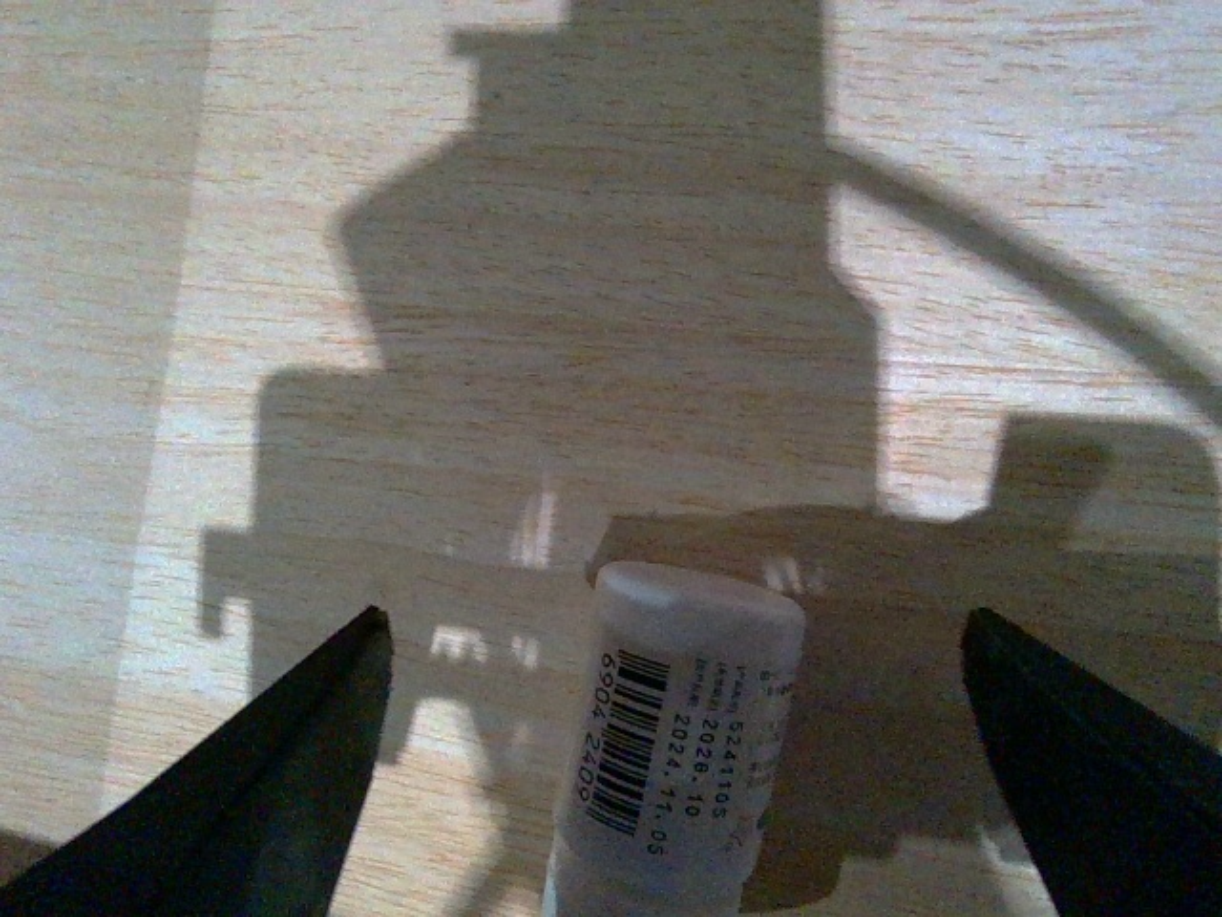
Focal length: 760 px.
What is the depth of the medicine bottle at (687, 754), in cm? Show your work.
Physical size ≈ 2.5 cm
Edges: (580, 736), (776, 770)
Size in pixels = √((776 − 580)² + (770 − 736)²) = 199 px
Depth = focal length × physical size / size in pixels = 760 × 2.5 / 199 = 9.5 cm
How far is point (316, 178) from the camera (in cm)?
13.6
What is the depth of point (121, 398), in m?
0.143
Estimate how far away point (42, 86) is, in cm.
14.8
